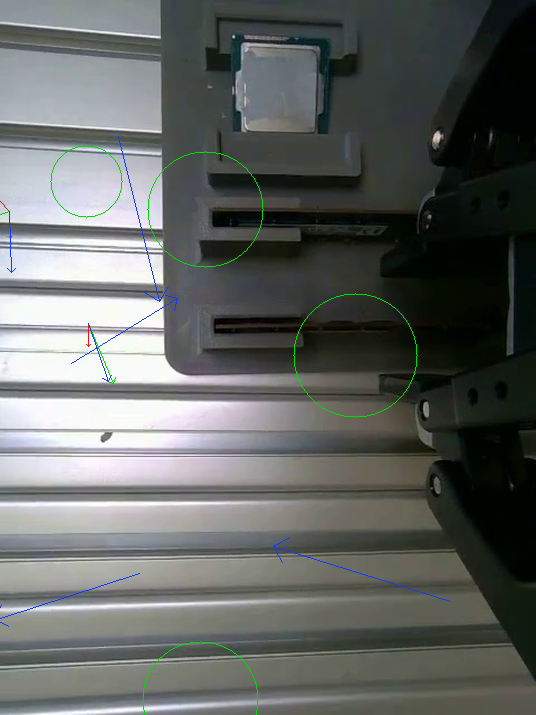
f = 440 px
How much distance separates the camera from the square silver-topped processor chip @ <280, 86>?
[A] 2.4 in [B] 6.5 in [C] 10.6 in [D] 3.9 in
B
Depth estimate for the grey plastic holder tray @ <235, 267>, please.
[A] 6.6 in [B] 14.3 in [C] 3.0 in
A
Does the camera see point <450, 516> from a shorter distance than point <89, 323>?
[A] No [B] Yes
B
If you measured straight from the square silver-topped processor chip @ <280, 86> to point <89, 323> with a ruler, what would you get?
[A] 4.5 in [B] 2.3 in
A
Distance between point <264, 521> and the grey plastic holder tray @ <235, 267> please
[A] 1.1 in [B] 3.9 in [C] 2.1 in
B
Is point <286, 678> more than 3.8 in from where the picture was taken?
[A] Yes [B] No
A
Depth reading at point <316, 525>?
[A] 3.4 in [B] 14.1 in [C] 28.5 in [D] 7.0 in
D
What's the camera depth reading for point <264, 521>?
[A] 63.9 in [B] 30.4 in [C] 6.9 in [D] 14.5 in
C
